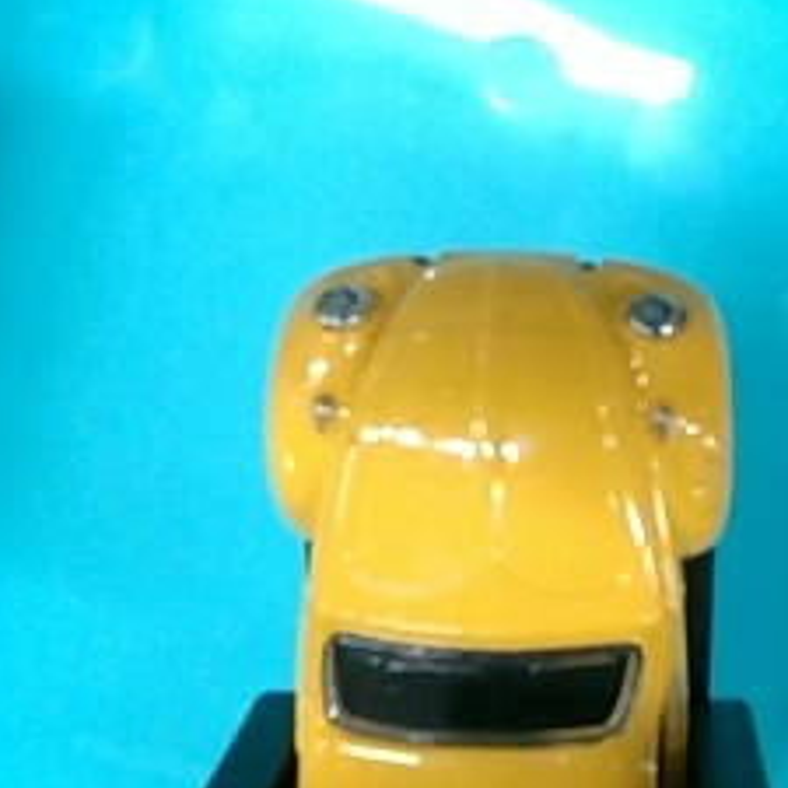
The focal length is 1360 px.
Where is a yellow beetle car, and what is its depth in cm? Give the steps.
Pixel: (499, 425)
Edge pixels: (299, 691), (688, 691)
Size in pixels = 688 - 299 = 389 px
Actual size: about 3.8 cm
Distance from the camera = focal length * actual size / size in pixels = 1360 * 3.8 / 389 = 13.3 cm
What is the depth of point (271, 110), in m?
0.290
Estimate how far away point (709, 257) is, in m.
0.288
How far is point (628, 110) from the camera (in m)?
0.285
